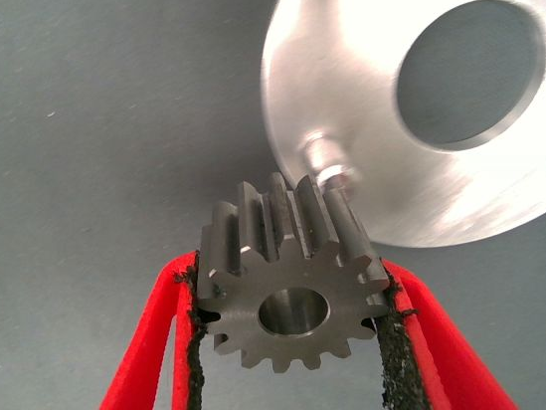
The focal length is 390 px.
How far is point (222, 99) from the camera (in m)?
0.130
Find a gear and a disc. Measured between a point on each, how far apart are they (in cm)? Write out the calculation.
Gear: pixel (292, 276), depth ≈ 7.6 cm
Disc: pixel (360, 2), depth ≈ 11.2 cm
Gap across the image ≈ 7.4 cm
Depth gap = 11.2 - 7.6 = 3.6 cm
Distance = √(gap across the image² + depth gap²) = √(7.4² + 3.6²) = 8.2 cm
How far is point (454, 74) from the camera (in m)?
0.129
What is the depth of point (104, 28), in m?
0.119
